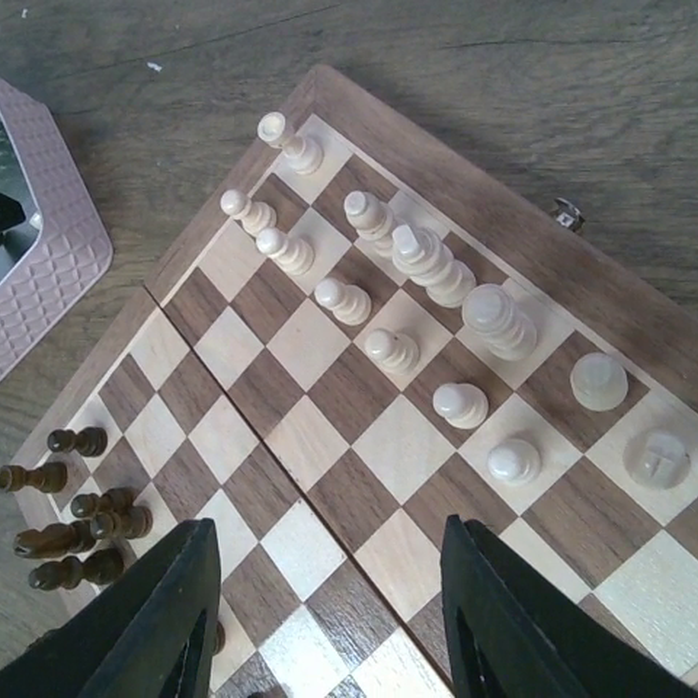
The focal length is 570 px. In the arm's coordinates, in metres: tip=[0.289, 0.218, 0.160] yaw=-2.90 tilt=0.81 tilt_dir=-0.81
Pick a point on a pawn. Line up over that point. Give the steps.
Pawn: pixel (349, 304)
Where the gripper would land: (490, 520)
Gap right in the picture ≈ -0.045 m
Gap up in the picture ≈ 0.081 m
Picture right, in the arm's axes = (cos(yaw), sin(yaw)) = (cos(-2.90), sin(-2.90)) = (-0.971, -0.239)
Picture up, in the arm's axes = (-sin(yaw), cos(yaw)) = (0.239, -0.971)
Move = gap right × picture right + gap up × picture up = -0.045 × (-0.971, -0.239) + 0.081 × (0.239, -0.971) = (0.063, -0.068) m
Target = tip + move = (0.289, 0.218) + (0.063, -0.068) = (0.352, 0.150) m
Distance to move = √(0.063² + (-0.068)²) = 0.093 m
Already lined up (within 0.02 m)? 0.093 ≥ 0.02, so no
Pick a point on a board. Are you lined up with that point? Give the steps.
Board: pixel (243, 407)
Where the gripper would land: (490, 520)
Gap right in the picture ≈ -0.105 m
Gap up in the picture ≈ 0.045 m
Picture right, in the arm's axes = (cos(yaw), sin(yaw)) = (cos(-2.90), sin(-2.90)) = (-0.971, -0.239)
Picture up, in the arm's axes = (-sin(yaw), cos(yaw)) = (0.239, -0.971)
Move = gap right × picture right + gap up × picture up = -0.105 × (-0.971, -0.239) + 0.045 × (0.239, -0.971) = (0.113, -0.019) m
Target = tip + move = (0.289, 0.218) + (0.113, -0.019) = (0.402, 0.199) m
Distance to move = √(0.113² + (-0.019)²) = 0.115 m
Lined up (within 0.02 m)? 0.115 ≥ 0.02, so no
